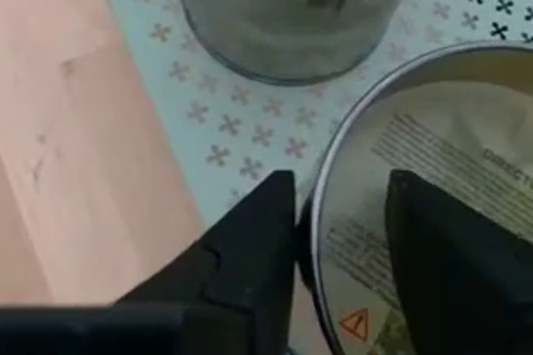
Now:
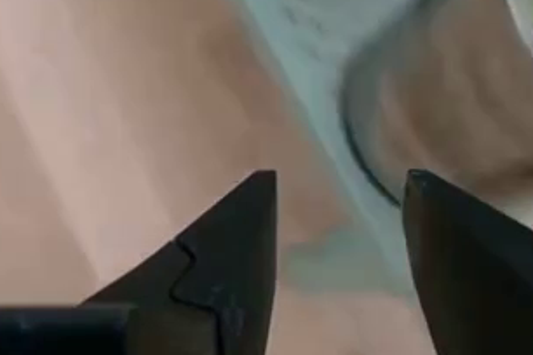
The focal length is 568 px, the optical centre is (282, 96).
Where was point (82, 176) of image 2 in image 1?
[74, 272]
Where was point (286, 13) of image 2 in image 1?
[210, 152]
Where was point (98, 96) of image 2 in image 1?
[94, 187]
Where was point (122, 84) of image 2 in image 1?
[119, 173]
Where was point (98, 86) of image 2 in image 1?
[95, 176]
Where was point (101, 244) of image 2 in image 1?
hidden
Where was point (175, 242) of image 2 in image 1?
on the gripper
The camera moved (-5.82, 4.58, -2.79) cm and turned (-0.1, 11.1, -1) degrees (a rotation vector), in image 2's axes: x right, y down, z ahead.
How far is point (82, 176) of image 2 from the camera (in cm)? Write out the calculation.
Same point in image 1: (74, 272)
Lens distortion: small
Corrected for the turn = (74, 272) rotated by (0.1, -11.1, 1) degrees = (-65, 283)
Parallax in x = -65 - 82 = -147 px
Pixels from centre = -65 - 282 = -347 px
Depth = (focal length × move right - pixels from centre × move ahead) / parallax = (568 × (-5.82) - (-347) × (-2.79)) / (-147) = (-3305.76 - 968.13) / (-147) = -4273.89 / (-147) = 29.1 cm
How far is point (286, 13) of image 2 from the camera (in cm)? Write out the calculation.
Same point in image 1: (210, 152)
Lens distortion: small
Corrected for the turn = (210, 152) rotated by (0.1, -11.1, 1) degrees = (93, 151)
Parallax in x = 93 - 286 = -193 px
Pixels from centre = 93 - 282 = -189 px
Depth = (focal length × move right - pixels from centre × move ahead) / parallax = (568 × (-5.82) - (-189) × (-2.79)) / (-193) = (-3305.76 - 527.31) / (-193) = -3833.07 / (-193) = 19.9 cm
